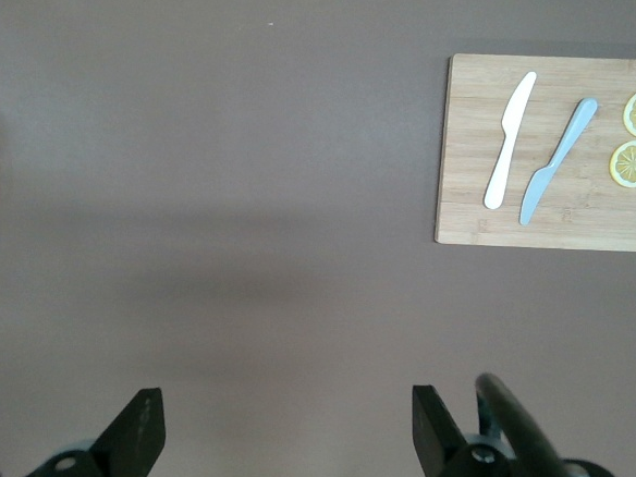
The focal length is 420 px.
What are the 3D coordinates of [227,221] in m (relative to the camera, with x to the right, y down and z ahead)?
(-0.123, -0.023, 0.569)

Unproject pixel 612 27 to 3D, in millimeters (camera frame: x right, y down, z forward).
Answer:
(365, -262, 521)

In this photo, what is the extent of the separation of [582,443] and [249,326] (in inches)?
20.18

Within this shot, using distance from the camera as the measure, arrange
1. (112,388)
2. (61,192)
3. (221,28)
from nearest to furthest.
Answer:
(221,28) → (61,192) → (112,388)

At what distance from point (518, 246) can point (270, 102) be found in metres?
0.377

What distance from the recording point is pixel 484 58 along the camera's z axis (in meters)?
0.519

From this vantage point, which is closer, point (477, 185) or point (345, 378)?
point (477, 185)

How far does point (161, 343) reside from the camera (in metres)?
0.598

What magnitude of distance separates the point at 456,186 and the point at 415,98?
12.5 cm

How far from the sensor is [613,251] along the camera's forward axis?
22.20 inches

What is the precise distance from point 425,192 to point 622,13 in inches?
12.62

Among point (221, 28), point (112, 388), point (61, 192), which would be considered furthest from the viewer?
point (112, 388)

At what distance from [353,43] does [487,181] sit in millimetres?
245

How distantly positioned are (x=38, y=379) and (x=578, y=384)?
0.782 metres

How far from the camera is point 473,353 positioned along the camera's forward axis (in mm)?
591

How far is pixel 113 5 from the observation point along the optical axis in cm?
52.7

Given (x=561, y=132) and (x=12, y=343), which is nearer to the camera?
(x=561, y=132)

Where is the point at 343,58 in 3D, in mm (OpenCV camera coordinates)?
(32, -229, 533)

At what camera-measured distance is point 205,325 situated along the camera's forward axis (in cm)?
59.3

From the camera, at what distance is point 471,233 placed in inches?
21.85

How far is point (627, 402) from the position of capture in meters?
0.599

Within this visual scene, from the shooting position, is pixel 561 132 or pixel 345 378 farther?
pixel 345 378

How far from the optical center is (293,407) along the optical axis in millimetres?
610
